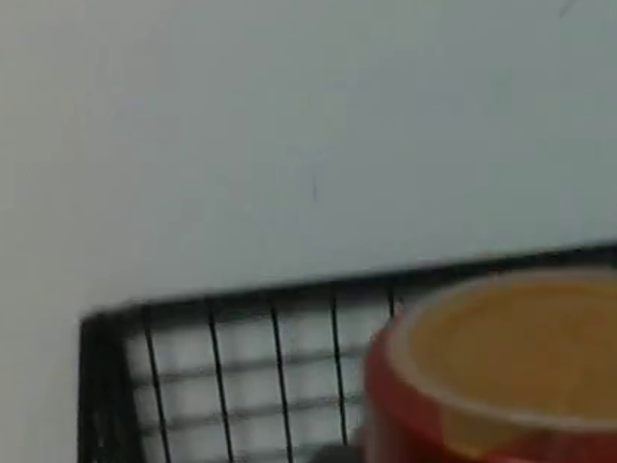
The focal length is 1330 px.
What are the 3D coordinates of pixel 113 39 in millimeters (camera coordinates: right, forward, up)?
(-57, 417, 58)

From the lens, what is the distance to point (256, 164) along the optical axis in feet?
1.420

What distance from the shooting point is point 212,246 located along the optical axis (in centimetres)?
44.3

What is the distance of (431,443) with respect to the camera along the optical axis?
9.2 cm

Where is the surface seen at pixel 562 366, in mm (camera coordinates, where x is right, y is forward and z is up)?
(19, 101, -10)

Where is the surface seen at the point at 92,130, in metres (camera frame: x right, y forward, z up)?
(-0.065, 0.427, 0.031)

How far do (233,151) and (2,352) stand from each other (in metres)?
0.100

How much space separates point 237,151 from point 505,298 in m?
0.323

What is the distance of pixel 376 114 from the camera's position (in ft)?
1.403

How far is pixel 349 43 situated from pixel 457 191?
0.200 ft

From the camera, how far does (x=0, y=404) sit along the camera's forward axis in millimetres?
460

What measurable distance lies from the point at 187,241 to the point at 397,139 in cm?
7.5

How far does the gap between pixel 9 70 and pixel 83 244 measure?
0.059 meters

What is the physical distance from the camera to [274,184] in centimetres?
43.5

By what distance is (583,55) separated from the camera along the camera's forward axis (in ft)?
1.380

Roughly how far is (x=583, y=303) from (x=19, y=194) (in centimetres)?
34.1

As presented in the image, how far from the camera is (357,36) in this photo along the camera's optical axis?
418 mm

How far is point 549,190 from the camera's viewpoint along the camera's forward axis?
43.8 centimetres
